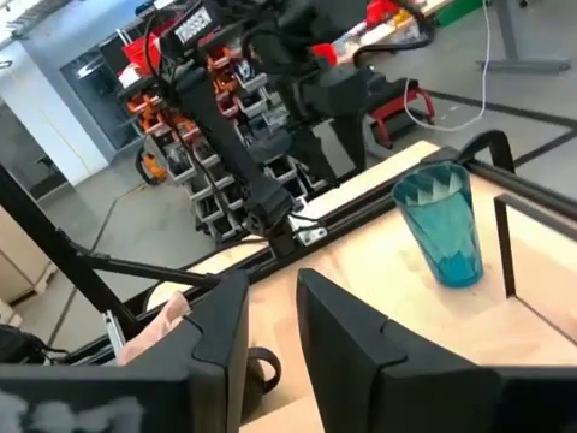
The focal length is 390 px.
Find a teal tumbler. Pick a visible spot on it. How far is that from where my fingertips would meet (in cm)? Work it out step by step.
Where the fingertips would meet: pixel (271, 285), depth ~ 10.9 cm
Teal tumbler: pixel (446, 202), depth ~ 46.2 cm
Ahead = object depth - fingertip depth = 46.2 - 10.9 = 35.3 cm
Right of the fingertips ~ 24.3 cm
Down from the fingertips ~ -3.7 cm
Straight-line distance = sqrt(ahead**2 + right**2 + down**2) = sqrt(35.3**2 + 24.3**2 + (-3.7)**2) = 43.0 cm
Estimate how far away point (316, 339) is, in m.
0.09
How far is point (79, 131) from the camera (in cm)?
517.8
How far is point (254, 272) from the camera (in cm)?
77.2
